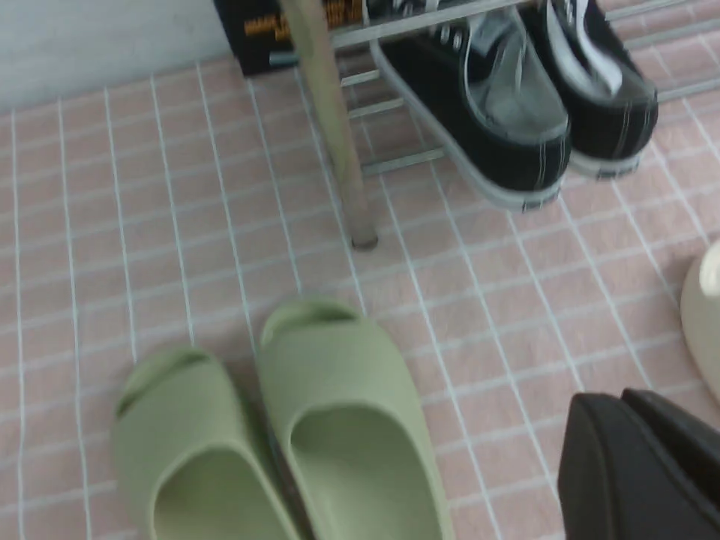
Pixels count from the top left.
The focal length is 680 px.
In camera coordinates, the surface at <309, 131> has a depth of 0.658 metres.
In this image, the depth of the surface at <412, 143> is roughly 0.638 metres.
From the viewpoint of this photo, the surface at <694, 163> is 0.600 metres away.
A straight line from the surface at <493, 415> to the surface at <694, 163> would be 0.292 metres long.
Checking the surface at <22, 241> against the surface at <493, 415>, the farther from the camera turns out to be the surface at <22, 241>.
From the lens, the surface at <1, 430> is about 0.543 metres away.
